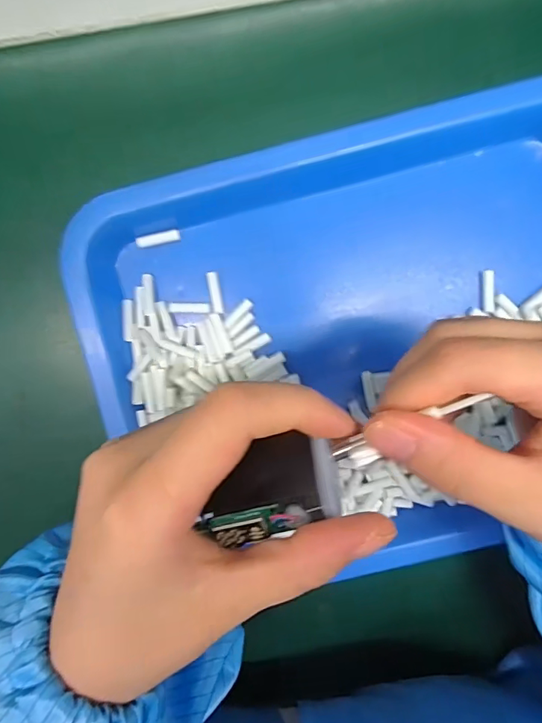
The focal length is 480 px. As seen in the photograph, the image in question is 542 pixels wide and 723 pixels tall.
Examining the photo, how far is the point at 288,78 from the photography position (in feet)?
0.873

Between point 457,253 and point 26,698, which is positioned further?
point 457,253

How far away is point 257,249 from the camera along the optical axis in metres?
0.262

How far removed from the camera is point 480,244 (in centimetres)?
26.6

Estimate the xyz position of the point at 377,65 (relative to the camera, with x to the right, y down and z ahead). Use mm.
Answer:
(57, -159, 264)

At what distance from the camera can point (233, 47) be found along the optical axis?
0.841 ft

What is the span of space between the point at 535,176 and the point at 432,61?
0.082 m

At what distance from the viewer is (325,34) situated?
10.13 inches

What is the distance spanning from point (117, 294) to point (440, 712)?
26.3 cm

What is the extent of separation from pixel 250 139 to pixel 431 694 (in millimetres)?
317

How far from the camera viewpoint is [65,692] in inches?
5.65

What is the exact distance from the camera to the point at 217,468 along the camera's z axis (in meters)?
0.122

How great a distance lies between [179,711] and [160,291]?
7.51 inches

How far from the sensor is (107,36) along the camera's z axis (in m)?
0.251

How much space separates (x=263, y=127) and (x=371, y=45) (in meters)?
0.069

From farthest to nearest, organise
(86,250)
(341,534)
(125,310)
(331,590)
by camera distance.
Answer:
(331,590)
(125,310)
(86,250)
(341,534)

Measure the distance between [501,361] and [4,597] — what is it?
18.6cm

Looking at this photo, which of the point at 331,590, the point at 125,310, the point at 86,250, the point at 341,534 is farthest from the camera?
the point at 331,590

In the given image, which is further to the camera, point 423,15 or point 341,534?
point 423,15

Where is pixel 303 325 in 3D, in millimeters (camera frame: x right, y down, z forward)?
(18, -20, 269)

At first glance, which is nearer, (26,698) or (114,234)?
(26,698)

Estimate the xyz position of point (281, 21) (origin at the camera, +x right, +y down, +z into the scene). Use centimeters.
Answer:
(0.5, -17.7, 25.4)

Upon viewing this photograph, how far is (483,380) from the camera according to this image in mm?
143
